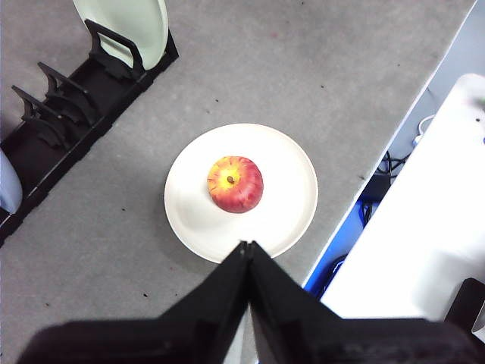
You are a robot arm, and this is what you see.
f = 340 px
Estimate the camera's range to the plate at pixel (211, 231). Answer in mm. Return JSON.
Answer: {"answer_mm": 447}
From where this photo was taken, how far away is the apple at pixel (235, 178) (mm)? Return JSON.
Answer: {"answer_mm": 426}
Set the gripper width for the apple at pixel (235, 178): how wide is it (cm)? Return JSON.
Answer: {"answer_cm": 7.0}
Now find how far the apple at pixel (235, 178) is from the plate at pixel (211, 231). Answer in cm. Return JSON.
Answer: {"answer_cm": 7.9}
